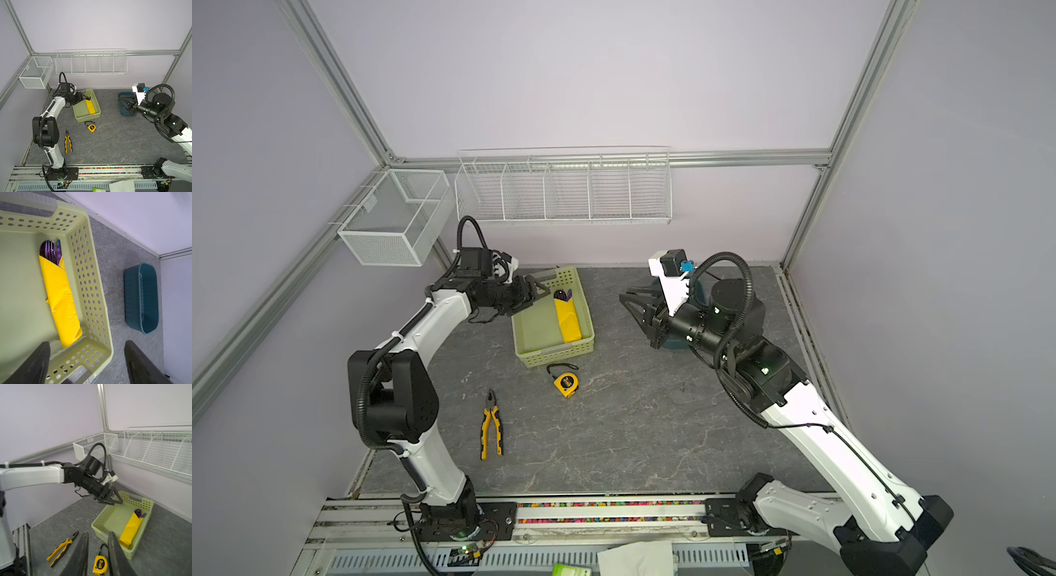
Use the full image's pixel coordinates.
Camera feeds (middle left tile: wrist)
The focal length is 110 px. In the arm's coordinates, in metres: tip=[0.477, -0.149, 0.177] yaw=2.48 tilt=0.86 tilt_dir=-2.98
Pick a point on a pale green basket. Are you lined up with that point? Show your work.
Pale green basket: pixel (87, 274)
Spot straight below the gripper: (34, 322)
Offset right in the picture ≈ 0.098 m
Offset up in the picture ≈ 0.094 m
Picture right, in the arm's axes = (cos(yaw), sin(yaw)) = (cos(2.48), sin(2.48)) = (-0.789, 0.614)
Picture up, in the arm's axes = (-sin(yaw), cos(yaw)) = (-0.614, -0.789)
Move = offset right × picture right + offset up × picture up = 0.098 × (-0.789, 0.614) + 0.094 × (-0.614, -0.789) = (-0.135, -0.014) m
Target = tip + move = (0.477, -0.149) + (-0.135, -0.014) = (0.342, -0.163) m
Distance to move = √((-0.135)² + (-0.014)²) = 0.136 m
Lined up (within 0.02 m)? 0.136 ≥ 0.02, so no
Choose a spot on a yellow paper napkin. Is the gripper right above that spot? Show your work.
Yellow paper napkin: pixel (61, 300)
Spot straight below the gripper: (34, 322)
Offset right in the picture ≈ 0.047 m
Offset up in the picture ≈ 0.040 m
Picture right, in the arm's axes = (cos(yaw), sin(yaw)) = (cos(2.48), sin(2.48)) = (-0.789, 0.614)
Picture up, in the arm's axes = (-sin(yaw), cos(yaw)) = (-0.614, -0.789)
Move = offset right × picture right + offset up × picture up = 0.047 × (-0.789, 0.614) + 0.040 × (-0.614, -0.789) = (-0.062, -0.003) m
Target = tip + move = (0.477, -0.149) + (-0.062, -0.003) = (0.415, -0.152) m
Distance to move = √((-0.062)² + (-0.003)²) = 0.062 m
Lined up (within 0.02 m)? 0.062 ≥ 0.02, so no
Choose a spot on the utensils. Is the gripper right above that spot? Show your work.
Utensils: pixel (49, 250)
Spot straight below the gripper: (34, 322)
Offset right in the picture ≈ 0.014 m
Offset up in the picture ≈ 0.135 m
Picture right, in the arm's axes = (cos(yaw), sin(yaw)) = (cos(2.48), sin(2.48)) = (-0.789, 0.614)
Picture up, in the arm's axes = (-sin(yaw), cos(yaw)) = (-0.614, -0.789)
Move = offset right × picture right + offset up × picture up = 0.014 × (-0.789, 0.614) + 0.135 × (-0.614, -0.789) = (-0.094, -0.098) m
Target = tip + move = (0.477, -0.149) + (-0.094, -0.098) = (0.383, -0.247) m
Distance to move = √((-0.094)² + (-0.098)²) = 0.136 m
Lined up (within 0.02 m)? 0.136 ≥ 0.02, so no
